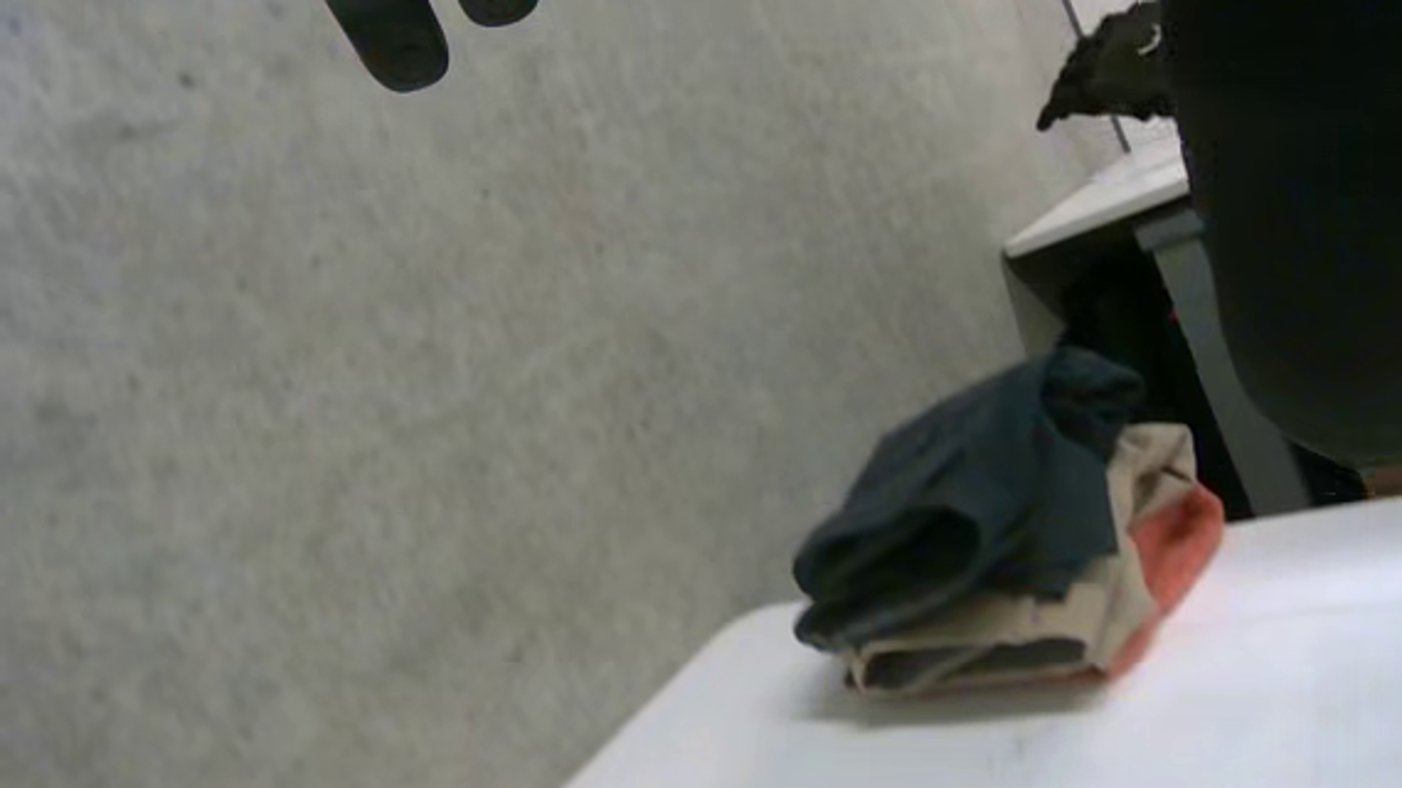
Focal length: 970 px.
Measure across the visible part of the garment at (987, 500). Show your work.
True size ~ 21.3 cm
Edges: (795, 575), (1107, 454)
Size in the image = sqrt((1107 - 795)**2 + (575 - 454)**2) = 335 px
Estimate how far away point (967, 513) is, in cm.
51.6
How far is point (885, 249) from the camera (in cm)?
140.6
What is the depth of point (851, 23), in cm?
153.7
